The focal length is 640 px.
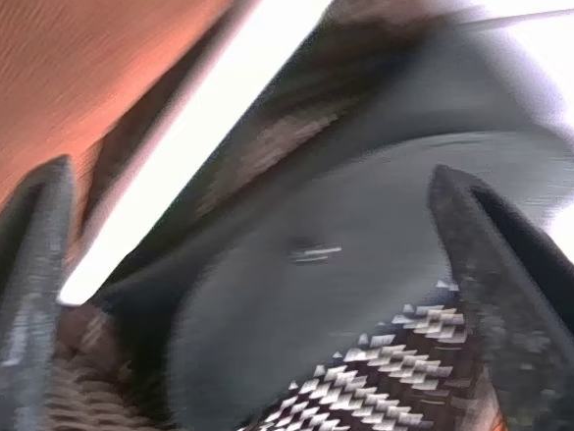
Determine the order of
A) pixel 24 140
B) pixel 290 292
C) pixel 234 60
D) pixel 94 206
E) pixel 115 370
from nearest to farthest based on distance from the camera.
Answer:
pixel 24 140 < pixel 234 60 < pixel 94 206 < pixel 290 292 < pixel 115 370

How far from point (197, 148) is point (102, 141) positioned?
2.9 centimetres

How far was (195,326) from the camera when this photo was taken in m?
0.218

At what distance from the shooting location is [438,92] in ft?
0.672

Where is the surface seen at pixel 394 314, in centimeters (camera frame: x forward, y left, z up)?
(22.1, -3.5, -3.3)

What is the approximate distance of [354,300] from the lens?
8.57 inches

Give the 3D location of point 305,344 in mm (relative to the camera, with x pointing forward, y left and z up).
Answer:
(224, -6, -44)

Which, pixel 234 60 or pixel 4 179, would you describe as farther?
pixel 234 60

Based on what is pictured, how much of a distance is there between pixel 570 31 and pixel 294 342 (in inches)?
5.31

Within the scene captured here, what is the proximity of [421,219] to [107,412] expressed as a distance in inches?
4.92

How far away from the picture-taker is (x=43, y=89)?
144mm

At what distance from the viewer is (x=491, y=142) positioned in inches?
8.14

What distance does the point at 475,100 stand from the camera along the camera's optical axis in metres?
0.207

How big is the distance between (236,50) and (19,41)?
2.37 inches

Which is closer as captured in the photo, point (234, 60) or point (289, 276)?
point (234, 60)

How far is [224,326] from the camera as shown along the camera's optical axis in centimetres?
21.9

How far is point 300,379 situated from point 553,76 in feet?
0.451

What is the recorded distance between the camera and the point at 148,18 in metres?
0.151

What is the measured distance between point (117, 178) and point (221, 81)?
1.76 inches

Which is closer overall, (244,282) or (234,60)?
(234,60)

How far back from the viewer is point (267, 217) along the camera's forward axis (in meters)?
0.206

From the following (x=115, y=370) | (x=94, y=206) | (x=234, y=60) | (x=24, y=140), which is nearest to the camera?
(x=24, y=140)

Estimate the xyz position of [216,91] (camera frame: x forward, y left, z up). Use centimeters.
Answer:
(17.8, 2.0, 3.5)
